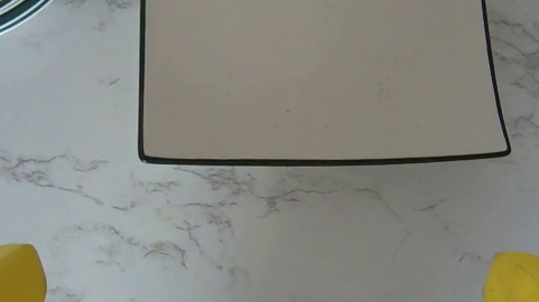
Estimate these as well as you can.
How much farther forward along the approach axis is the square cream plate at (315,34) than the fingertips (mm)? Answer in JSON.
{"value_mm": 199}
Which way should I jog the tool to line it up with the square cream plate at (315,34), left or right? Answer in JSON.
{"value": "right"}
